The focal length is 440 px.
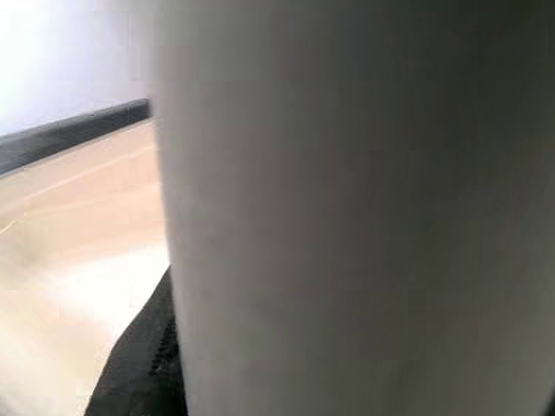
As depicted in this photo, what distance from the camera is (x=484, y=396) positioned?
2.43 inches

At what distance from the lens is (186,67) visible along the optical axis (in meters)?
0.05

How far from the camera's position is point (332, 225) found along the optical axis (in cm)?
4.9

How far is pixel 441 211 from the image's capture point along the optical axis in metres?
0.05

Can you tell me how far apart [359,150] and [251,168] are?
0.039 ft

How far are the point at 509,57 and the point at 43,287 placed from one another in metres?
0.32

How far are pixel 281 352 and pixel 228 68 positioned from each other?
0.120 ft

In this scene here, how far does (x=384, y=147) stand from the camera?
4.5cm

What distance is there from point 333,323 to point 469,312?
0.054 ft

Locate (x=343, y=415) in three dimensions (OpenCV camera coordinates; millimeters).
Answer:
(9, 29, 62)

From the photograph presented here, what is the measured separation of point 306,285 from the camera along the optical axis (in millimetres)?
53

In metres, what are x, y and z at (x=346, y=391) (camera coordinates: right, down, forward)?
(0.009, 0.025, 0.060)

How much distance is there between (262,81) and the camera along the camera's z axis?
0.04 m

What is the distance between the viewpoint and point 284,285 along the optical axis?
0.05m

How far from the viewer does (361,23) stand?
0.04 metres

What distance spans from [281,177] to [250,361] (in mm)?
28

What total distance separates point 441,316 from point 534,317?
1.3 centimetres

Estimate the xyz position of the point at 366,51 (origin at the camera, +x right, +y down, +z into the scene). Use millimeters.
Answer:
(8, -15, 41)
